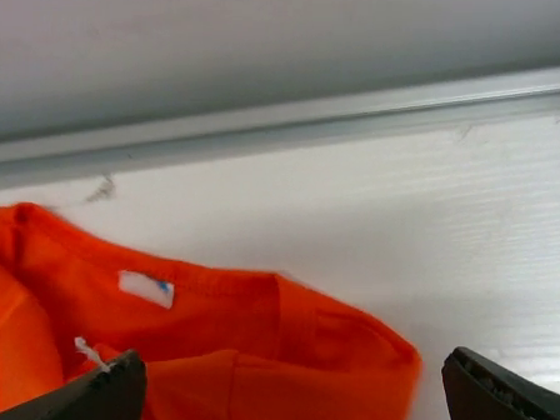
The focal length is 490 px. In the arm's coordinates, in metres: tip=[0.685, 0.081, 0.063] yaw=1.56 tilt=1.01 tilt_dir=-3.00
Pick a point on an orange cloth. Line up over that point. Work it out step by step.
Orange cloth: at (280, 388)
Going straight down, the gripper lands at: (328, 360)
Offset right in the picture ≈ -0.018 m
Offset up in the picture ≈ -0.011 m
Picture right, in the arm's axes = (cos(yaw), sin(yaw)) = (cos(1.56), sin(1.56)) = (0.011, 1.000)
Picture up, in the arm's axes = (-sin(yaw), cos(yaw)) = (-1.000, 0.011)
Move = offset right × picture right + offset up × picture up = -0.018 × (0.011, 1.000) + (-0.011) × (-1.000, 0.011) = (0.011, -0.018) m
New position = tip + move = (0.685, 0.081) + (0.011, -0.018) = (0.696, 0.063) m
Distance to move = √(0.011² + (-0.018)²) = 0.021 m
Lined up before moving (within 0.02 m)? 0.021 ≥ 0.02, so no
